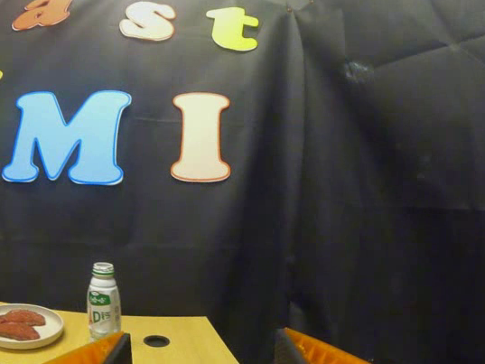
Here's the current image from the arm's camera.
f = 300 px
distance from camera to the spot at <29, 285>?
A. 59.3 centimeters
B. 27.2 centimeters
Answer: A.
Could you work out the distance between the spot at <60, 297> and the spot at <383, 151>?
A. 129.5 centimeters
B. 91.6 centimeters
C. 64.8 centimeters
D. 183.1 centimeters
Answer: B.
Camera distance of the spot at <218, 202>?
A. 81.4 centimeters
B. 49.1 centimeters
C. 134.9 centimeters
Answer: A.
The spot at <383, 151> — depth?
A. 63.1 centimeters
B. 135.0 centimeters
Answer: A.
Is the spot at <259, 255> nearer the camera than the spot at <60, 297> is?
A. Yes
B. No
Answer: B.
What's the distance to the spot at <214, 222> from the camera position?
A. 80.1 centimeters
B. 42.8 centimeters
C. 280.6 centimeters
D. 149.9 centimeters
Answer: A.
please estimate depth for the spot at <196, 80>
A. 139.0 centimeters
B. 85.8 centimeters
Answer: B.
